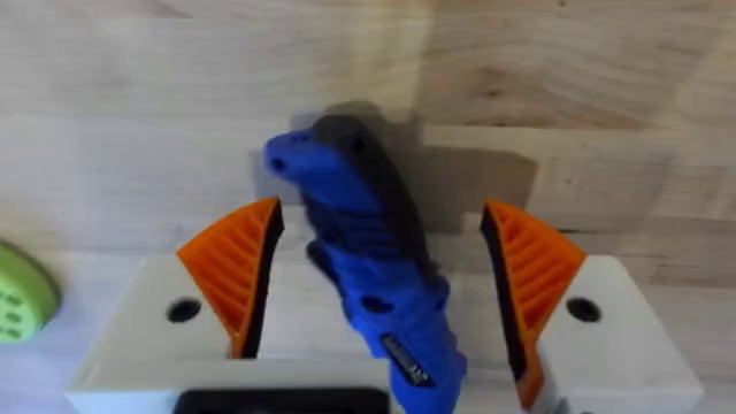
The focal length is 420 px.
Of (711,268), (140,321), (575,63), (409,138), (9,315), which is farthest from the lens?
(9,315)

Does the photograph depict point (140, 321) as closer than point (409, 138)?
Yes

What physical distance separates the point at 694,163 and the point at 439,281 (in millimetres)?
131

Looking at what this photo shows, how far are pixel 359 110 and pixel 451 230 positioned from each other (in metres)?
0.082

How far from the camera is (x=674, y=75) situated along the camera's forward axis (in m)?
0.173

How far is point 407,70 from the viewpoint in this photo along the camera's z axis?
0.182 meters

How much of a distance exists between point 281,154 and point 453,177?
0.086 metres

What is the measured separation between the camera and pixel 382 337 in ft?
0.728

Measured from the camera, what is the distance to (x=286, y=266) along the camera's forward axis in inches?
9.94

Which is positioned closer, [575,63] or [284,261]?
[575,63]

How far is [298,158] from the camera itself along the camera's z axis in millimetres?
171

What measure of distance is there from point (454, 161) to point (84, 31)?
0.177m

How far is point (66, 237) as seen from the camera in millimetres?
256

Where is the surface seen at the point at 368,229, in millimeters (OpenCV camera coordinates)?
(-2, 13, 188)

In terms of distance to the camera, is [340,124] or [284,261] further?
[284,261]

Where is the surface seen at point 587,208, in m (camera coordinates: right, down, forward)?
(0.108, 0.004, 0.213)

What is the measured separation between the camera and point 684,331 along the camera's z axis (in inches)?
9.94

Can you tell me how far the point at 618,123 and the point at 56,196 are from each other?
11.61 inches

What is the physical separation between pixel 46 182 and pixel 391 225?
19.6 cm

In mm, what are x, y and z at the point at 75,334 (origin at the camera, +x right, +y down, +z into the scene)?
(-219, 98, 309)

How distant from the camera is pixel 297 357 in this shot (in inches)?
11.81

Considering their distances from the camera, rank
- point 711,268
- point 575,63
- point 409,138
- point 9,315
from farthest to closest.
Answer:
point 9,315 → point 711,268 → point 409,138 → point 575,63

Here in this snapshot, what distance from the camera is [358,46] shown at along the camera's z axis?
178mm
